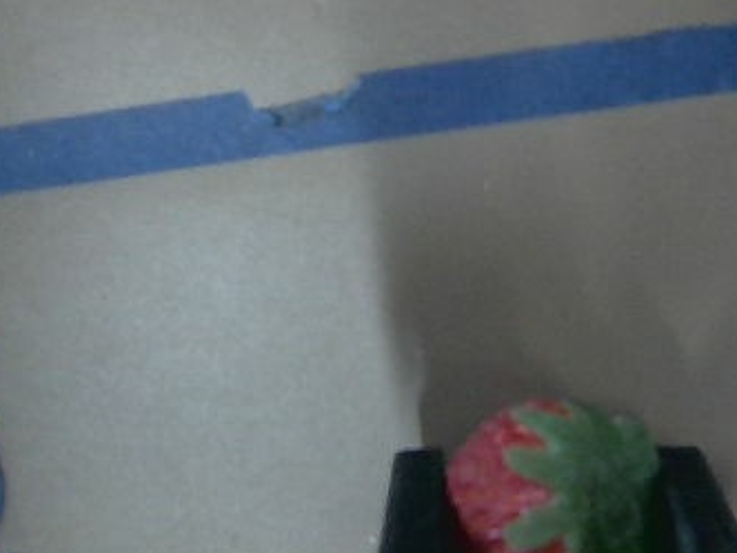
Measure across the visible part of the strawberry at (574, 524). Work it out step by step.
True size ~ 2.7 cm
Edge pixels: (456, 524), (651, 524)
Size in pixels = 651 - 456 = 195 px
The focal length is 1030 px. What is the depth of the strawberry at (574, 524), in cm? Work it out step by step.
Distance = focal length * true size / size in pixels = 1030 * 2.7 / 195 = 14.3 cm
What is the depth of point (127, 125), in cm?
15.0
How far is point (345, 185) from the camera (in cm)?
15.1
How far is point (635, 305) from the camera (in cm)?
15.3
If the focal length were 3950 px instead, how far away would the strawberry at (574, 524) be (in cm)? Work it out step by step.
Distance = focal length * true size / size in pixels = 3950 * 2.7 / 195 = 54.7 cm
